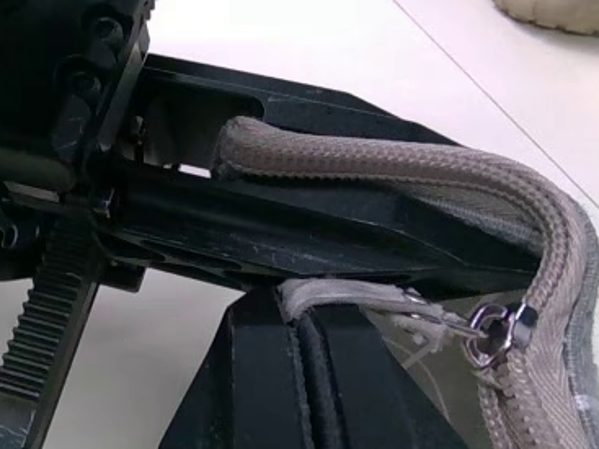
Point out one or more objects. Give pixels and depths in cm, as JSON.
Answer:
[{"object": "flat grey fabric grid pouch", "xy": [521, 311], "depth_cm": 8.2}]

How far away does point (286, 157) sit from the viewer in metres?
0.093

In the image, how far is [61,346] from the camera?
10.2 centimetres

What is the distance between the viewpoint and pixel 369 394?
0.217 ft

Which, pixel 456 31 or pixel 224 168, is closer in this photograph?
pixel 224 168

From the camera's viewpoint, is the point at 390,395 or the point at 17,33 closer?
the point at 390,395

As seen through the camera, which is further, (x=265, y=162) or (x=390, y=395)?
(x=265, y=162)

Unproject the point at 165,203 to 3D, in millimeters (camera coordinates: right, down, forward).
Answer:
(-20, -3, 95)

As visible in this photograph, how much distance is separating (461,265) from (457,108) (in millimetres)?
275

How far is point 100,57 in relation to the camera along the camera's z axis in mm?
92

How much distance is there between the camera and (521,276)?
9.0cm

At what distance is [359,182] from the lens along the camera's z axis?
0.092 meters

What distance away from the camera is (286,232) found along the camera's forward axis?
0.299 feet

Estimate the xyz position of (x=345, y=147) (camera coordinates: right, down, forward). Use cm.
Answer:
(0.6, -1.1, 9.1)

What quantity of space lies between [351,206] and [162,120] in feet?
0.137

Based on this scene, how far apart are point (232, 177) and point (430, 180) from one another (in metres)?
0.028

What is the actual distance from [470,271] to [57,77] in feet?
0.208

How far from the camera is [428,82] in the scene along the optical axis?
1.179ft
